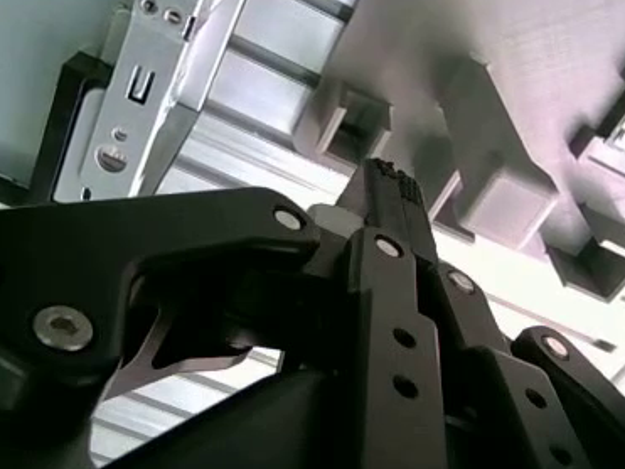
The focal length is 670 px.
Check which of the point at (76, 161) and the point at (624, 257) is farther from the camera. The point at (624, 257).
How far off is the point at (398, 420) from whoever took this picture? Approx. 0.077 m.
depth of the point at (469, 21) Approx. 0.342 m.
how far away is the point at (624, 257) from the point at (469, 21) Approx. 0.162 m.
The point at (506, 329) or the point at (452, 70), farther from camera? The point at (506, 329).
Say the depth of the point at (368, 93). Approx. 0.365 m.
